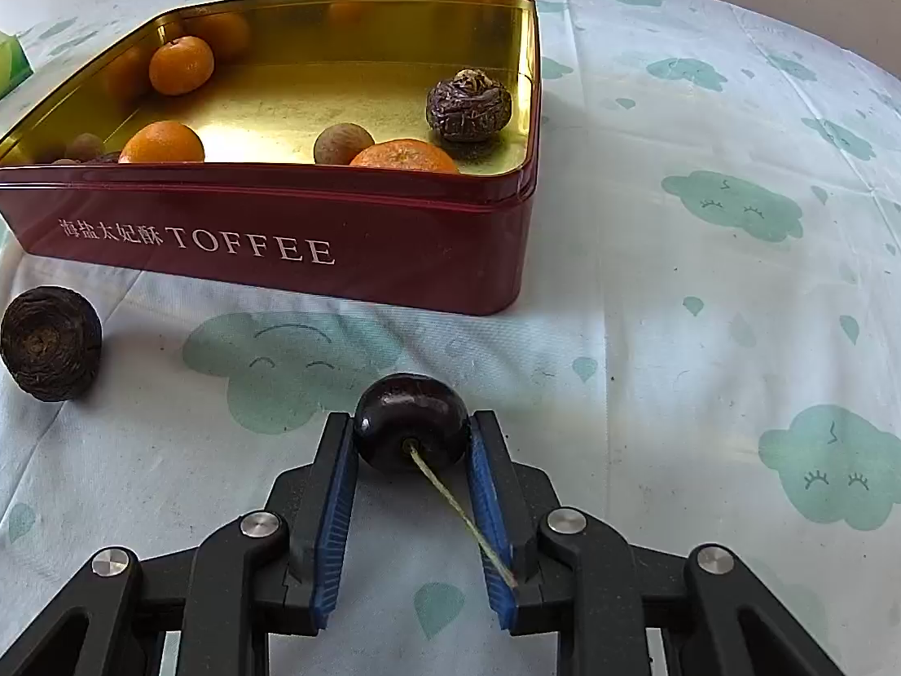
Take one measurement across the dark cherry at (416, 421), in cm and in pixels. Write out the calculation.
True span ≈ 2.6 cm
Opposite edges: (355, 425), (467, 419)
Apparent span = √((467 - 355)² + (425 - 419)²) = 112 px
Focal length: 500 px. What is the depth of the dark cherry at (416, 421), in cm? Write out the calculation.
Depth = focal length · true span / apparent span = 500 · 2.6 / 112 = 11.6 cm
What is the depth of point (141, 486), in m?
0.122
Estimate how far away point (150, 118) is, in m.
0.258
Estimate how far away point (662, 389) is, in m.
0.133
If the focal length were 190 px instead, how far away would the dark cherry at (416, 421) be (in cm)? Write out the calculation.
Depth = focal length · true span / apparent span = 190 · 2.6 / 112 = 4.4 cm
